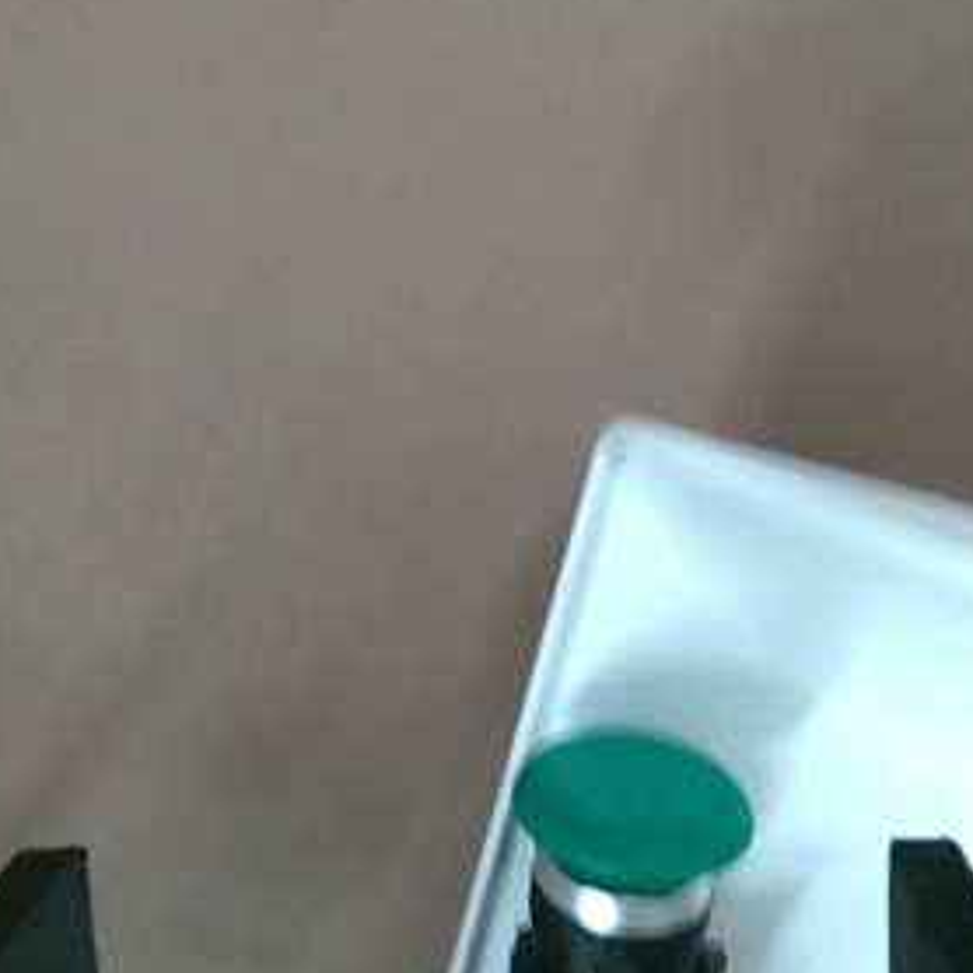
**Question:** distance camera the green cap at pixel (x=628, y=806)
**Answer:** ~21.3 centimetres.

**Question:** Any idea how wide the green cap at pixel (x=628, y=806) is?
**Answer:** ~3.1 centimetres.

